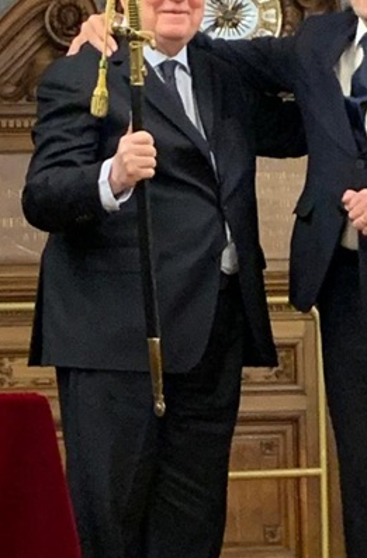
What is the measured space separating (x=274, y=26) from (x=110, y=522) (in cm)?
806

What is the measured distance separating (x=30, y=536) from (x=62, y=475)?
10 cm

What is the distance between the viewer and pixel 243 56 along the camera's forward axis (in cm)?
660

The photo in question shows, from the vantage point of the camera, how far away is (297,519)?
13.5 metres

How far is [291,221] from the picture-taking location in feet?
46.3

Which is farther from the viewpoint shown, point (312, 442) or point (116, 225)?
point (312, 442)

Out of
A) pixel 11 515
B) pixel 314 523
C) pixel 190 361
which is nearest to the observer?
pixel 11 515

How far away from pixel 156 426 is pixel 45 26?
7605 mm

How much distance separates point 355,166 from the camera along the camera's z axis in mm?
6205

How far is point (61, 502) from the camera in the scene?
17.0 feet

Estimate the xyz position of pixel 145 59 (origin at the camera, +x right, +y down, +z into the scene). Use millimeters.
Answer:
(-71, -408, 6347)

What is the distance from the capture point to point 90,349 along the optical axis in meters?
6.12

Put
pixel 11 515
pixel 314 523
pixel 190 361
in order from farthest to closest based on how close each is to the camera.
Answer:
pixel 314 523 > pixel 190 361 > pixel 11 515

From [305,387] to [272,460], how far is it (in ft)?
1.11

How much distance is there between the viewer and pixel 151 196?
618 centimetres

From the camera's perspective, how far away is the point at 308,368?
13683 millimetres

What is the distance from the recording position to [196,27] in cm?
635

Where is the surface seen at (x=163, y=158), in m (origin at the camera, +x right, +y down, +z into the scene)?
(-0.04, -0.22, 6.20)

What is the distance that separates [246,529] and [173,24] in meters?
7.38

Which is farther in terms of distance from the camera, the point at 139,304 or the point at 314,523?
the point at 314,523

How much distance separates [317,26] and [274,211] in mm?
7612

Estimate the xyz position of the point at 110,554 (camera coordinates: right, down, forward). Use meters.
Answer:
(-0.13, 0.49, 6.09)

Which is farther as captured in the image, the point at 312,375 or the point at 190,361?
the point at 312,375
